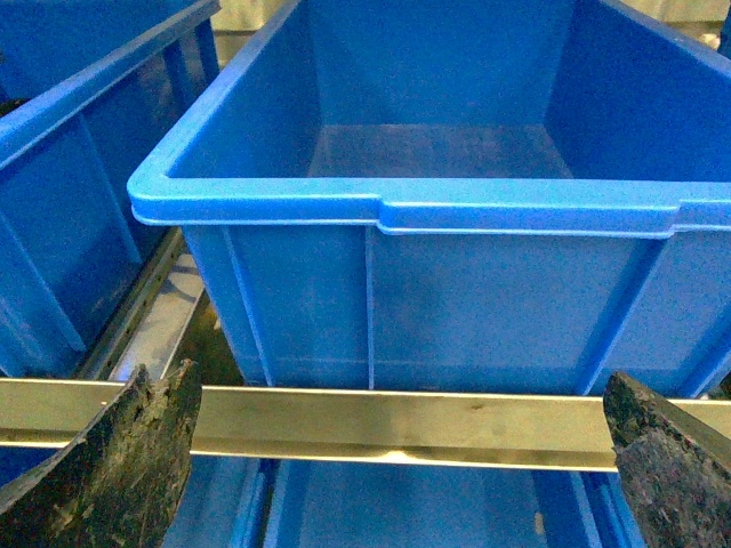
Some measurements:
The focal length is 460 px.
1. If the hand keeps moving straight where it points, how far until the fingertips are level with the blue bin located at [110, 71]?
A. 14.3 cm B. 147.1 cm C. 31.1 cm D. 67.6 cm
C. 31.1 cm
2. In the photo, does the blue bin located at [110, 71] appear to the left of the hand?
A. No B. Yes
B. Yes
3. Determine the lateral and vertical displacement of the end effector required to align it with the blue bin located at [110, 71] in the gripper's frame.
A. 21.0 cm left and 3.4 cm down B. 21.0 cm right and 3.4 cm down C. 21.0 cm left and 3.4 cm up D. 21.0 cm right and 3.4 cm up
C. 21.0 cm left and 3.4 cm up
